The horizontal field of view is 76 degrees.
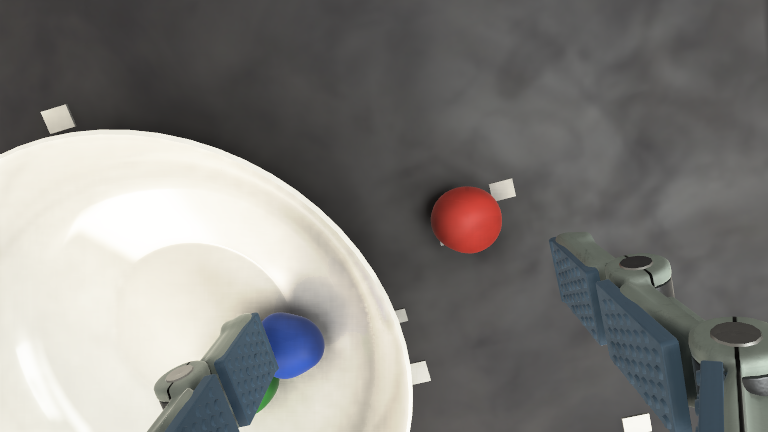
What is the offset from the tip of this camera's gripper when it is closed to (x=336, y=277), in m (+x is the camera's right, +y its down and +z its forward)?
(-0.028, -0.010, 0.036)

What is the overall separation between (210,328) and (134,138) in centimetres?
10.3

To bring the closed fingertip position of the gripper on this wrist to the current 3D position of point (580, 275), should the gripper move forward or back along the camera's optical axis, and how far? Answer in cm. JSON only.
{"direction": "back", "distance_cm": 2.3}

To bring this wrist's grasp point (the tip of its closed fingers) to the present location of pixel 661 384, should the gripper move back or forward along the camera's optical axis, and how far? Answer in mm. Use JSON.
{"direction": "back", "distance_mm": 63}

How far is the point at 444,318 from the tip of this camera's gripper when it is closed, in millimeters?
62

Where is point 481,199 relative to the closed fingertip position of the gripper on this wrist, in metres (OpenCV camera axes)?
(0.029, -0.042, 0.021)

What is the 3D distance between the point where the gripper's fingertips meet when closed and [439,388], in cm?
8.4

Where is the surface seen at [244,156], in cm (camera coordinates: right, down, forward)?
(-6.0, -2.5, 21.1)

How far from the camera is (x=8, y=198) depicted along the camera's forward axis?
0.585 feet

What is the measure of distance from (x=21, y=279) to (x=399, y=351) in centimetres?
16.3

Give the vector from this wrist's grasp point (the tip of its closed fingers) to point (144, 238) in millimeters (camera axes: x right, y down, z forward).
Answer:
(-111, -26, 44)

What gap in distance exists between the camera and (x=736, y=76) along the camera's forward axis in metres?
0.194

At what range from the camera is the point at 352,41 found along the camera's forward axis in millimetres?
197

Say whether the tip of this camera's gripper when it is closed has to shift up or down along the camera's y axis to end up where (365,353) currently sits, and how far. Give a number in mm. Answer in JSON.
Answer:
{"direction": "down", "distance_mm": 22}

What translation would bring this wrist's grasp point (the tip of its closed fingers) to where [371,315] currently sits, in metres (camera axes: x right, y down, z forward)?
(-0.013, 0.004, 0.029)

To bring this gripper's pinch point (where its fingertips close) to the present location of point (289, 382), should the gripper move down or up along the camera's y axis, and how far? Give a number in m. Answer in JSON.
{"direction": "down", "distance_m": 0.041}

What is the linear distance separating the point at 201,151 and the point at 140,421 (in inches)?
6.02

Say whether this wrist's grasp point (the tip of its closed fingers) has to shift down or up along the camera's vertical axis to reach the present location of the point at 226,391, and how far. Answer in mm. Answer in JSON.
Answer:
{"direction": "down", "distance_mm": 19}

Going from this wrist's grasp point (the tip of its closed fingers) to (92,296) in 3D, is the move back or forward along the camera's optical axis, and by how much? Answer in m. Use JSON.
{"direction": "forward", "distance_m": 0.052}

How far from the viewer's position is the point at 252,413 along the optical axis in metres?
0.160
